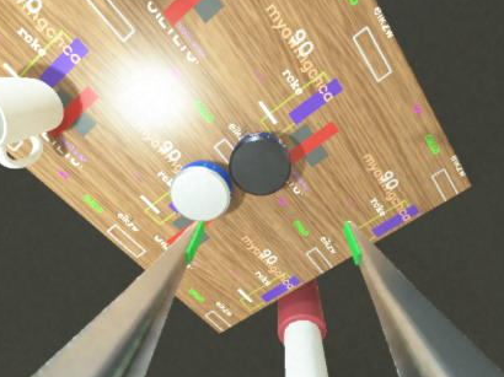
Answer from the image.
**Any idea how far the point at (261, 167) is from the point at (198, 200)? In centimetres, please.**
10.2

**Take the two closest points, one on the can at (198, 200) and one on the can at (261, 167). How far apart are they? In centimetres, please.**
1.0

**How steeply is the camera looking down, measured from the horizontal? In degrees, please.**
67

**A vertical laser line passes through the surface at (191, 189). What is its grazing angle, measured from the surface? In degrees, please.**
90

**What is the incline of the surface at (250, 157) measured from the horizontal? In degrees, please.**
0

